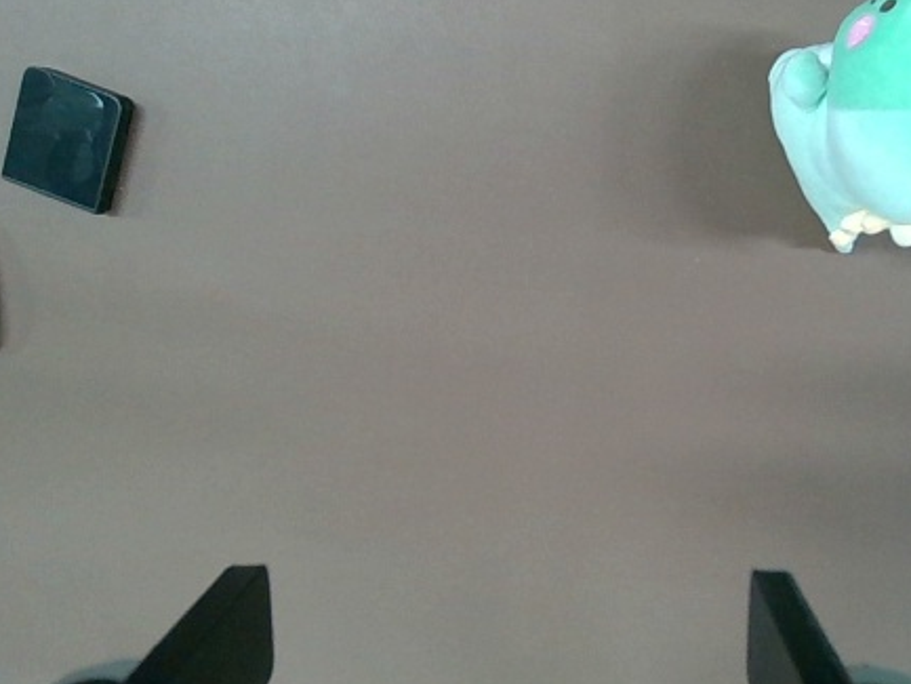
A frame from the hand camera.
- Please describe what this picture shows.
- A plain brownish-grey surface is seen from above, with a dark, glossy, box-like object at the upper left, a partly visible mint-green plush toy at the upper right, and two dark gripper fingers at the bottom edge.
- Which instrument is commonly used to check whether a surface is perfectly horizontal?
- A spirit level.
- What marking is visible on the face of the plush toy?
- There is a pink oval patch on its cheek.
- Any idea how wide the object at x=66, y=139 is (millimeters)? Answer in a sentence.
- Measured across, the object at x=66, y=139 comes to 80 millimetres.
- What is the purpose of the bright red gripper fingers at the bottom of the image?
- The gripper fingers are black, not red.
